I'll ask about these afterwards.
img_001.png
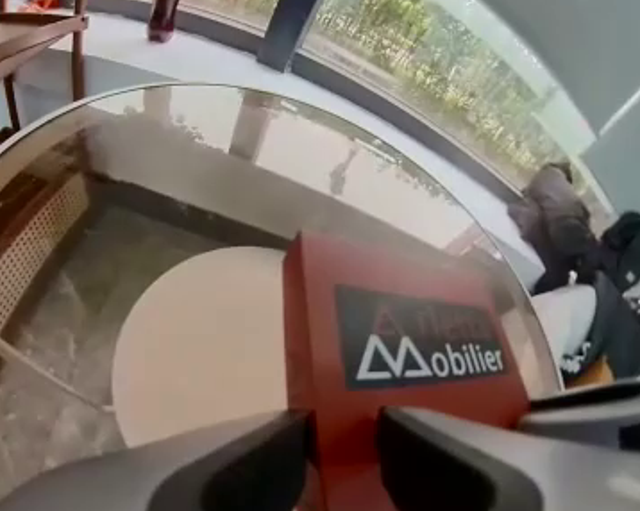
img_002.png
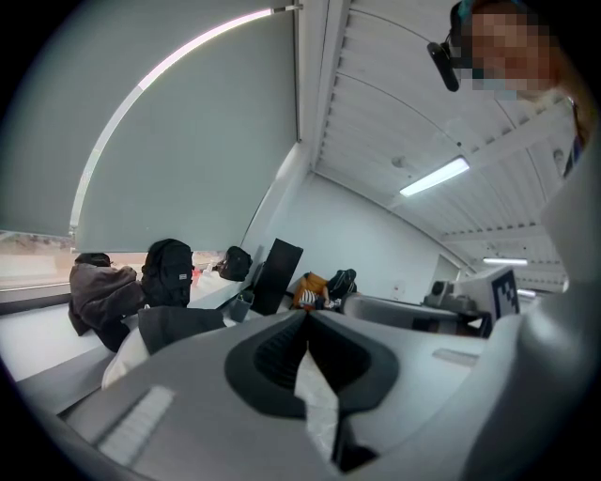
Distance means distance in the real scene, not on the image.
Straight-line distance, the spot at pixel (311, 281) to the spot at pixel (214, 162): 96 inches.
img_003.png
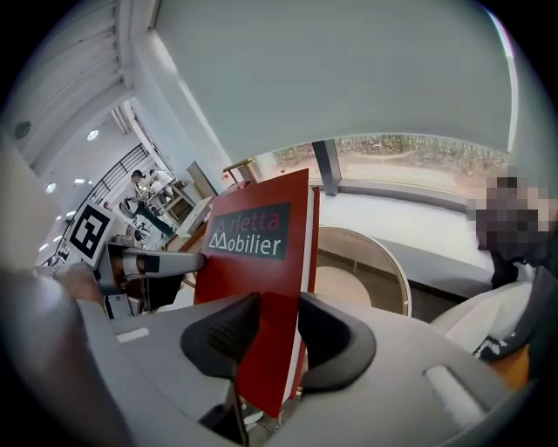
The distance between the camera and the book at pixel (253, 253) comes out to 5 inches.
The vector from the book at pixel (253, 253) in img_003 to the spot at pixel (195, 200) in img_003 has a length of 92 inches.
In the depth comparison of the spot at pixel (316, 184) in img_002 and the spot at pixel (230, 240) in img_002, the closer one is the spot at pixel (230, 240) in img_002.
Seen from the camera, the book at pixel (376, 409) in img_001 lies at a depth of 4 inches.
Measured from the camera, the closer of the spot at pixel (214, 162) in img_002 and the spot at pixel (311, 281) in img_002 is the spot at pixel (214, 162) in img_002.
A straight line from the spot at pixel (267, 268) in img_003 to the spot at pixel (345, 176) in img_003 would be 34 inches long.
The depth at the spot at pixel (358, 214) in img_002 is 118 inches.
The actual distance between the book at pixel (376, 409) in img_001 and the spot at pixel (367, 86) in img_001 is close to 30 inches.
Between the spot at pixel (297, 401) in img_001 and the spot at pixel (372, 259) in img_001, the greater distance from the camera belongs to the spot at pixel (372, 259) in img_001.
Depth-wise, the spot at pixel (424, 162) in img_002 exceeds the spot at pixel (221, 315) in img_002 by 33 inches.
